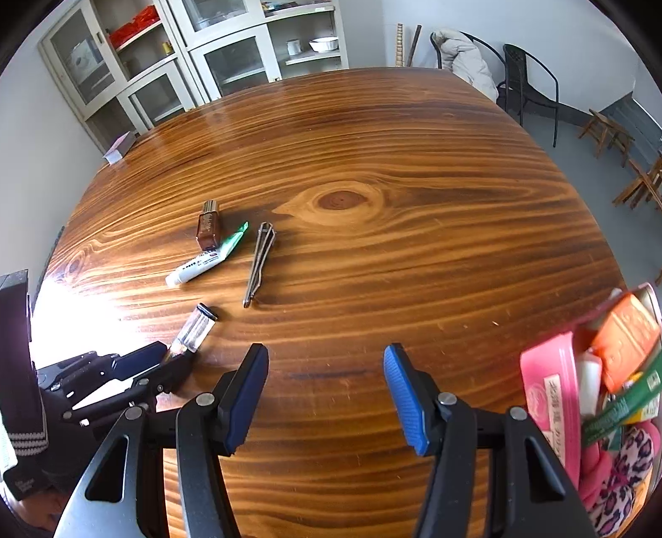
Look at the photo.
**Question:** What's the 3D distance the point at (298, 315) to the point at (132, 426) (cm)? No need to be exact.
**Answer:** roughly 14 centimeters

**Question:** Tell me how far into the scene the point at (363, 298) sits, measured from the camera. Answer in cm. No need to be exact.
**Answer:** roughly 19 centimeters

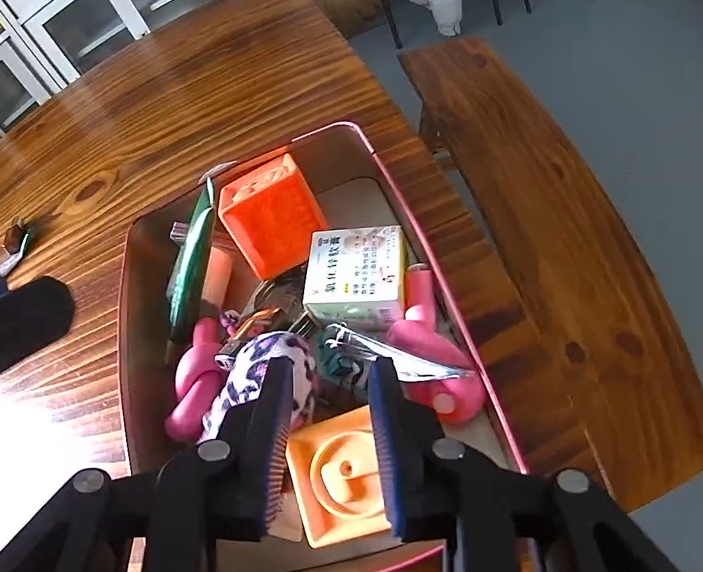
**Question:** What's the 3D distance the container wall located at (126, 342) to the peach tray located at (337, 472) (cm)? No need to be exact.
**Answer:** roughly 15 centimeters

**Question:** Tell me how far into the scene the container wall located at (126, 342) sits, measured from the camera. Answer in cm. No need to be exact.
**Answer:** roughly 22 centimeters

